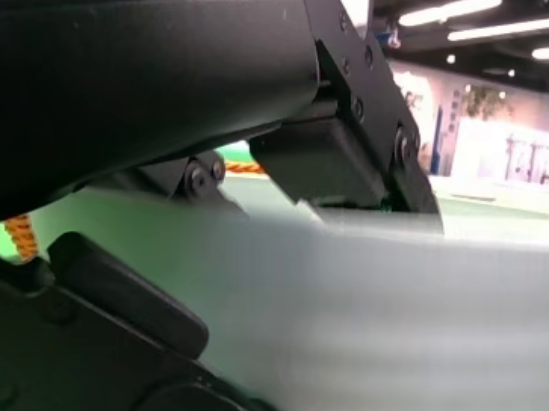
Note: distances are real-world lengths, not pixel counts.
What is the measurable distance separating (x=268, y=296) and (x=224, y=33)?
0.044 metres

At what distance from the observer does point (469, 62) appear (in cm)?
604.2

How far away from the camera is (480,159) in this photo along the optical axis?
5.765 m

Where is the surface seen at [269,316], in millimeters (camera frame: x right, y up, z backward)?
(-1, -19, -99)

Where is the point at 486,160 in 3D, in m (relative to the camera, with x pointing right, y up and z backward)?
(2.096, 0.442, -5.756)

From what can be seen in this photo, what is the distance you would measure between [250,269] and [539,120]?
250.69 inches

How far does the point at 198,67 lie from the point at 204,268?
0.043 metres

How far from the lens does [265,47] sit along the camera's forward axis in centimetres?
7.6

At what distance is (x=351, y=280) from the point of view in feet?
0.313

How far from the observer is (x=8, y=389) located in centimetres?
6.8

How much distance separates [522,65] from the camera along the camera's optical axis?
19.395ft

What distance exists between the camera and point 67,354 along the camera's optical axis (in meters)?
0.070

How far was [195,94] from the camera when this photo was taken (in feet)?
0.225
